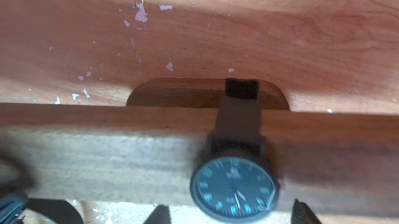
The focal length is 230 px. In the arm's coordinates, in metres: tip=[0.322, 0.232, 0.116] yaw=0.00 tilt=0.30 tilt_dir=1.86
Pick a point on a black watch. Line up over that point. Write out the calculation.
Black watch: pixel (234, 189)
Going straight down, the gripper lands at: (236, 201)
Error right in the picture ~ 0.000 m
Error up in the picture ~ 0.007 m
Picture right, in the arm's axes = (cos(yaw), sin(yaw)) = (cos(0.00), sin(0.00)) = (1.000, 0.000)
Picture up, in the arm's axes = (-sin(yaw), cos(yaw)) = (0.000, 1.000)
Move = error right * picture right + error up * picture up = 0.000 * (1.000, 0.000) + 0.007 * (0.000, 1.000) = (0.000, 0.007) m
New position = tip + move = (0.322, 0.232) + (0.000, 0.007) = (0.322, 0.239) m
Length of the move = sqrt(0.000**2 + 0.007**2) = 0.007 m
Lined up already (within 0.02 m)? 0.007 < 0.02, so yes
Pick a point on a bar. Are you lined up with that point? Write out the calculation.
Bar: pixel (89, 156)
Going straight down, the gripper lands at: (236, 201)
Error right in the picture ~ -0.072 m
Error up in the picture ~ 0.015 m
Picture right, in the arm's axes = (cos(yaw), sin(yaw)) = (cos(0.00), sin(0.00)) = (1.000, 0.000)
Picture up, in the arm's axes = (-sin(yaw), cos(yaw)) = (0.000, 1.000)
Move = error right * picture right + error up * picture up = -0.072 * (1.000, 0.000) + 0.015 * (0.000, 1.000) = (-0.072, 0.015) m
New position = tip + move = (0.322, 0.232) + (-0.072, 0.015) = (0.250, 0.247) m
Length of the move = sqrt((-0.072)**2 + 0.015**2) = 0.074 m
Lined up (within 0.02 m)? 0.074 >= 0.02, so no
